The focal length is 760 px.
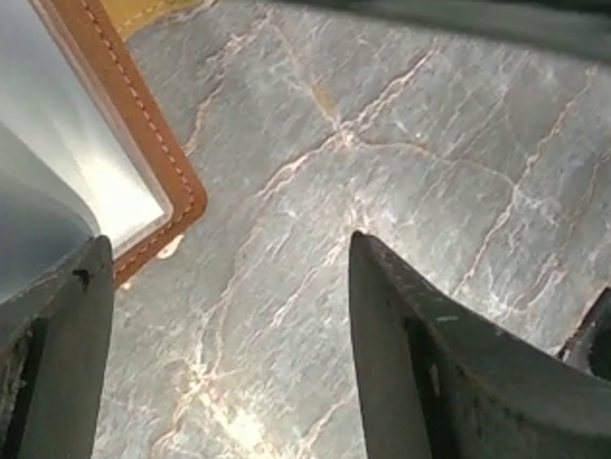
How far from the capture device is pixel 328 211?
198 mm

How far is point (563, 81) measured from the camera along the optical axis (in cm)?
25.5

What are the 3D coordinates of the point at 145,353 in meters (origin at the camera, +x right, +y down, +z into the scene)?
(-0.036, 0.028, 0.171)

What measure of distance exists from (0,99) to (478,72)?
14.5 centimetres

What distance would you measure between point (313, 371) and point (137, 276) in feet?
0.209

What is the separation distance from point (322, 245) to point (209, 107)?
0.171 feet

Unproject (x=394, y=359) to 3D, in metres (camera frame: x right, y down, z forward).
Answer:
(0.012, 0.018, 0.107)

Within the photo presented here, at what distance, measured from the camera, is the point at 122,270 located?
0.160 metres

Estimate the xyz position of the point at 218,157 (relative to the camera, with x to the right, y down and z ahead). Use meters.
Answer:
(-0.020, -0.017, 0.172)

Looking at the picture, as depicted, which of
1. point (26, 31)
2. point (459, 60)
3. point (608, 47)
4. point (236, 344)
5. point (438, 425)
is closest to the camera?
point (608, 47)

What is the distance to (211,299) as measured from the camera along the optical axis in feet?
0.590

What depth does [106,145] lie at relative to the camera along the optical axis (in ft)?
0.484

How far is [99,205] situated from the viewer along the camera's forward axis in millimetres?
149

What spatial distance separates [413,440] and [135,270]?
0.085 m

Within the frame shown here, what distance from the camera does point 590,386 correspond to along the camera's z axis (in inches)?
3.24

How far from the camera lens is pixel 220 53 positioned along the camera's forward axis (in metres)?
0.165

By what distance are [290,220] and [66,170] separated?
0.064 m

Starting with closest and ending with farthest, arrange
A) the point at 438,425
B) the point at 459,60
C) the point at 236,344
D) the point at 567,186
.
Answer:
the point at 438,425 < the point at 236,344 < the point at 459,60 < the point at 567,186

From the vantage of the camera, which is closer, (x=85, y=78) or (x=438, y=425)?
(x=438, y=425)

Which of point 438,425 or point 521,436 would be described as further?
point 438,425

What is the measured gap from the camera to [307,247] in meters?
0.196

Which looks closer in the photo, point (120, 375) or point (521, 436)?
point (521, 436)

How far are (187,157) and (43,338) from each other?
0.079 metres
